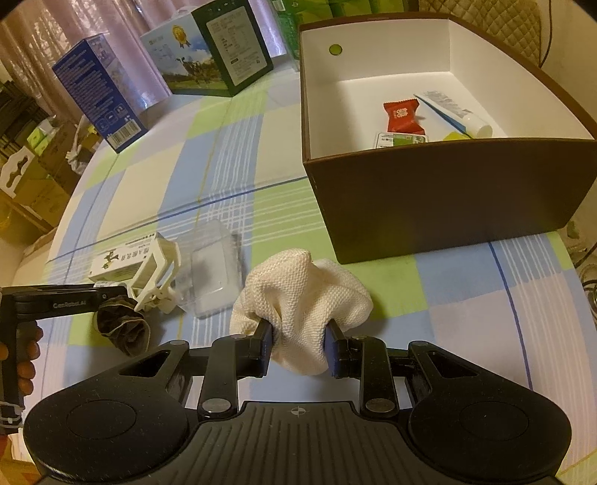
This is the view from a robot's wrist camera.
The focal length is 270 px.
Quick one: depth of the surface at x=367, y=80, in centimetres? About 38.2 centimetres.
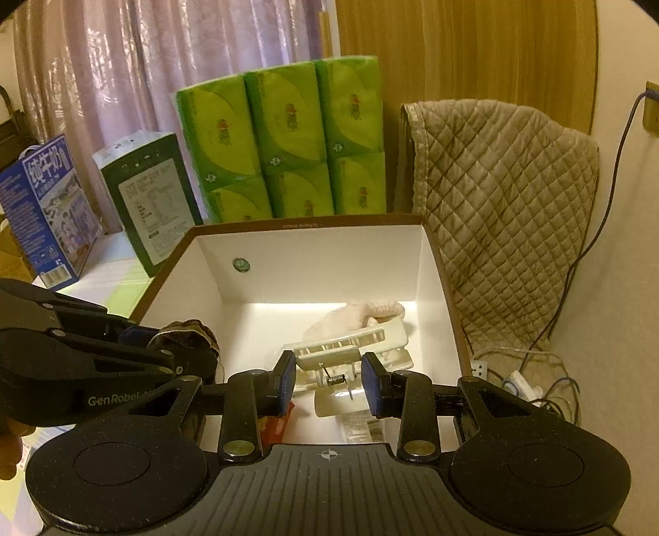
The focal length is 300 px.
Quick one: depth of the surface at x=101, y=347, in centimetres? About 10.9 centimetres.
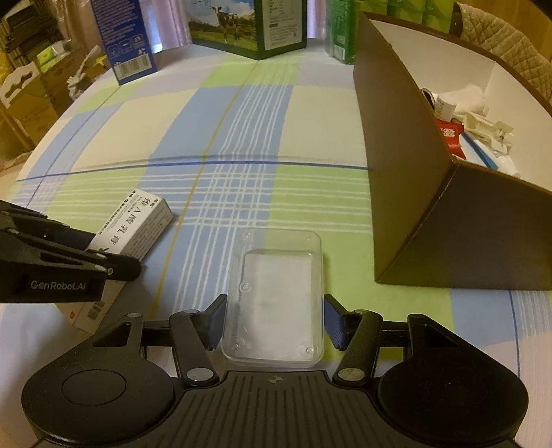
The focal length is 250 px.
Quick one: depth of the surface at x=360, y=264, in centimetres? About 18.5 centimetres.
